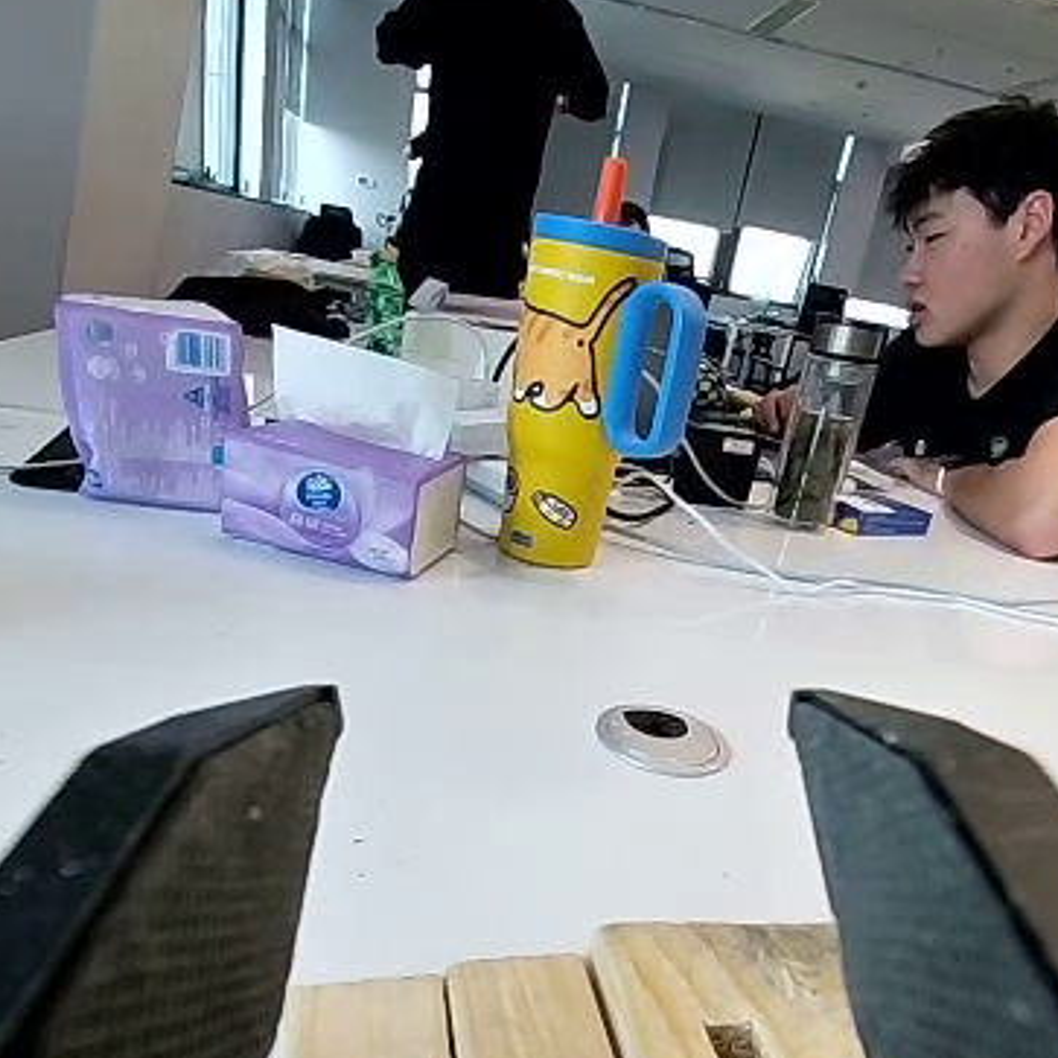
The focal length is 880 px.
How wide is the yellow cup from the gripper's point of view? About 110 mm across.
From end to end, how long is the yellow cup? 201 mm.
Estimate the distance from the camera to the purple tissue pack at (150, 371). Approximately 508 mm.
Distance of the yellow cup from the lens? 511 mm, roughly.
